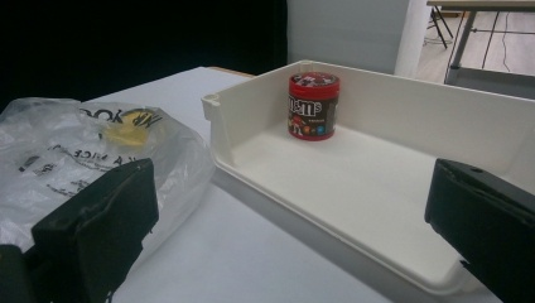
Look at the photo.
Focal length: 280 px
Check which of the bag and the white tray is farther from the camera.
[1] the white tray [2] the bag
2
how long the can is?
[1] 20 inches [2] 3 inches [3] 11 inches [4] 6 inches
2
More than 1 inch wide: is that true of the can?
[1] Yes [2] No
1
